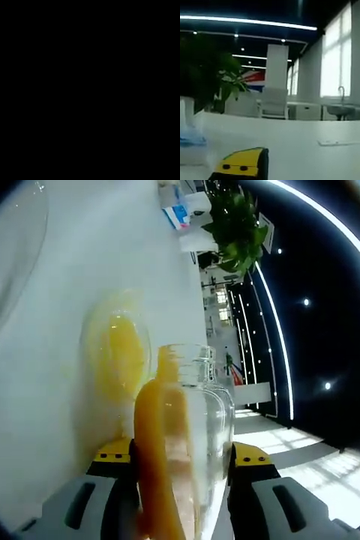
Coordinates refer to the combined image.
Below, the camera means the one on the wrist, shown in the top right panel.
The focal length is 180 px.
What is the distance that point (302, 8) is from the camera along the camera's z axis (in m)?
3.551

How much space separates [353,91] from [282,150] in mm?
2508

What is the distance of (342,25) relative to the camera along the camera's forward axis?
335.5 centimetres

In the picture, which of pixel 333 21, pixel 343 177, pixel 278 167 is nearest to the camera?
pixel 343 177

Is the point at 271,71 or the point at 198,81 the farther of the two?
the point at 271,71

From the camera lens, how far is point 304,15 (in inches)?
149.24

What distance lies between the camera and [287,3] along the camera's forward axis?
3.464 m

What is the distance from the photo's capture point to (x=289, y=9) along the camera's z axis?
11.865 feet

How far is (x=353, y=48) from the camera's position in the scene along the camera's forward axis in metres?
2.772

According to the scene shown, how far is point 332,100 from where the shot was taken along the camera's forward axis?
11.939ft

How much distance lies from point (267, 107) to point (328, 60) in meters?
1.917

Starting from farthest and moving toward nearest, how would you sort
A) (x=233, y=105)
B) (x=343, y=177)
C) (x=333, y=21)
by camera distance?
(x=333, y=21), (x=233, y=105), (x=343, y=177)

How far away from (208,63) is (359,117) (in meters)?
2.257

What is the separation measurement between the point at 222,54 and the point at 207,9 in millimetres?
3850

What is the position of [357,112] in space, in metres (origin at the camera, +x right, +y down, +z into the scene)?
(1.148, 0.315, 2.254)

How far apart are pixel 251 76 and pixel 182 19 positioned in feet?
8.502

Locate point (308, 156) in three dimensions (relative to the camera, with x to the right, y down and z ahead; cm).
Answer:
(10.8, 20.4, 52.9)

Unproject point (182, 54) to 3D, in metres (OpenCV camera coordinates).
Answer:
(-0.227, -0.081, 0.427)

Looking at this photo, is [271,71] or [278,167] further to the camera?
[271,71]

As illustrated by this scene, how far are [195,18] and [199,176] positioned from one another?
444.1 centimetres

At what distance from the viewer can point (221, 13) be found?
3909 millimetres

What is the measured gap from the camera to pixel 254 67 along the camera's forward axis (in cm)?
557.6
